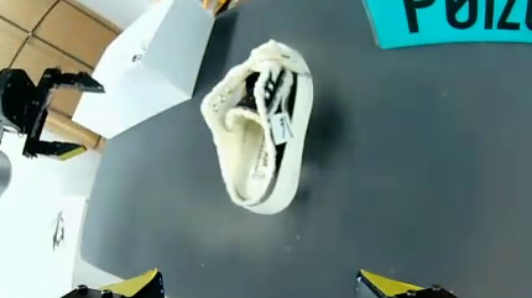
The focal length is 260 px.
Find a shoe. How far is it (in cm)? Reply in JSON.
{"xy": [255, 113], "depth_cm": 29.3}
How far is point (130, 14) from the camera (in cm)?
145.1
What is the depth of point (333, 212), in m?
0.284
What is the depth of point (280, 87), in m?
0.298
